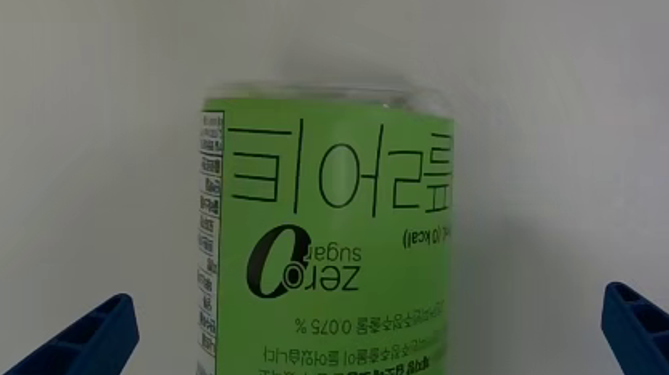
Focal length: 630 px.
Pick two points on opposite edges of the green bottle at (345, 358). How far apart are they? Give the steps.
Real size ≈ 5.9 cm
Edge pixels: (197, 356), (444, 360)
Apparent size = √((444 − 197)² + (360 − 356)²) = 247 px
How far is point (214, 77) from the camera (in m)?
0.199
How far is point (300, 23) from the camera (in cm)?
19.6
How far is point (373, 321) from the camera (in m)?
0.136
